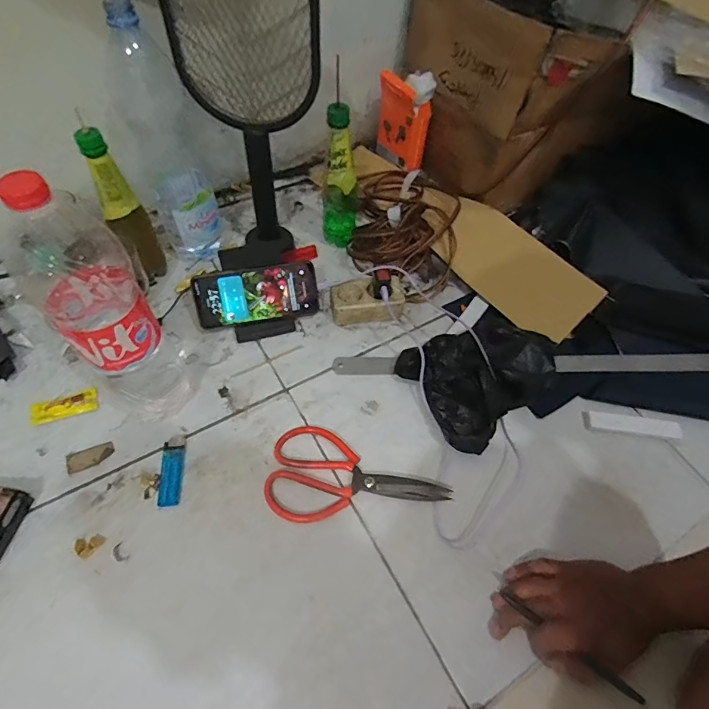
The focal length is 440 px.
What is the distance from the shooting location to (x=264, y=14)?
0.48 metres

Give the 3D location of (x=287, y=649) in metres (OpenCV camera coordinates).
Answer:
(-0.066, 0.290, 0.433)

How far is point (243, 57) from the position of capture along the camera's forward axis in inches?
20.29

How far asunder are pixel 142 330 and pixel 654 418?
642 millimetres

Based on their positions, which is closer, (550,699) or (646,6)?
(550,699)

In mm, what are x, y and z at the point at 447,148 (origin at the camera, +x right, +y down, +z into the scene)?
(167, -369, 786)

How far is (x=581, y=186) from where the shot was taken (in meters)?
0.75

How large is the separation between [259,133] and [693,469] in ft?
2.33

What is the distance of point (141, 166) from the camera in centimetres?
57.9

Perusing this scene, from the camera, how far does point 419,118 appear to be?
765 mm

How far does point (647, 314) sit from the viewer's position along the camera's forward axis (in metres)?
0.68

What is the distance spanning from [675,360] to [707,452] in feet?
0.46

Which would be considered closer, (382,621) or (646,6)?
(382,621)

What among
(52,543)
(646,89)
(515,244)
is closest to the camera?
(52,543)

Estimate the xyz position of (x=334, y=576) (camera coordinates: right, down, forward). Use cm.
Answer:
(-2.2, 24.0, 47.4)

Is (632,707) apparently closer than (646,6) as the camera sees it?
Yes

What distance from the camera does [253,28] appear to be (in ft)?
1.61

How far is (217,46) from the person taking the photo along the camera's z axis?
1.668 feet

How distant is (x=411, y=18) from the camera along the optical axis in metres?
0.72

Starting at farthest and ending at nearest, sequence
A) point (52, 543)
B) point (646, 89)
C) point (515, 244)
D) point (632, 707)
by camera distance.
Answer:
point (515, 244), point (646, 89), point (52, 543), point (632, 707)

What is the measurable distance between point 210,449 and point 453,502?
11.91 inches

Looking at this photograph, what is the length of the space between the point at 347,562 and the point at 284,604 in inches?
2.99

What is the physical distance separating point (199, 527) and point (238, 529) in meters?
0.04
